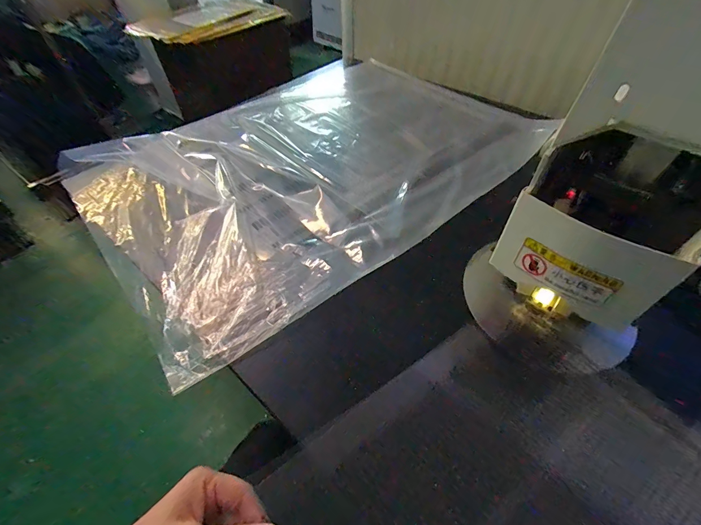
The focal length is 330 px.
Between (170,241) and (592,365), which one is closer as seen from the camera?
(592,365)

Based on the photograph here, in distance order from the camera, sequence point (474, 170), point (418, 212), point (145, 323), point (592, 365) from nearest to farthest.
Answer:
1. point (592, 365)
2. point (145, 323)
3. point (418, 212)
4. point (474, 170)

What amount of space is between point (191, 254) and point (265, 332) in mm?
160

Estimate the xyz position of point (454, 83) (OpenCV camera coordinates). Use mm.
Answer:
(279, -481, 901)

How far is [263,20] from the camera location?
1.735 m

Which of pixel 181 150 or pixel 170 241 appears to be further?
pixel 181 150

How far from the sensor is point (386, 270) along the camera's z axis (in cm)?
40.4

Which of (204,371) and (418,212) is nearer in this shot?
(204,371)

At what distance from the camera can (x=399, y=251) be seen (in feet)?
1.389

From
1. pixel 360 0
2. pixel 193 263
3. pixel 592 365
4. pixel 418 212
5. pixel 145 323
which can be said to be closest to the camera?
pixel 592 365

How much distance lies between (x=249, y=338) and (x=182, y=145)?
0.434m

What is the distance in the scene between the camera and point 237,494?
10.38 inches

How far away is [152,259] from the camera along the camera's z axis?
437 millimetres

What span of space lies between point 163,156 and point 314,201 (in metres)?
0.372

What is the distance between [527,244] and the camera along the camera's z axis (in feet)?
0.954

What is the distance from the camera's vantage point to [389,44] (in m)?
0.955

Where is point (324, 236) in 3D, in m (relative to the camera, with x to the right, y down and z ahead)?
(-0.035, -0.034, 0.447)

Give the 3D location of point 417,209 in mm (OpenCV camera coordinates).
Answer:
(95, -76, 477)

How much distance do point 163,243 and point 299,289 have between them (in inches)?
8.13

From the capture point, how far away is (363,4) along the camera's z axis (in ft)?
3.052

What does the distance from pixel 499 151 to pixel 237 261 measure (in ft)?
1.514

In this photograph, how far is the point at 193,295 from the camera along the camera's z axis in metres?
0.381

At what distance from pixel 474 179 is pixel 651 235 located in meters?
0.278
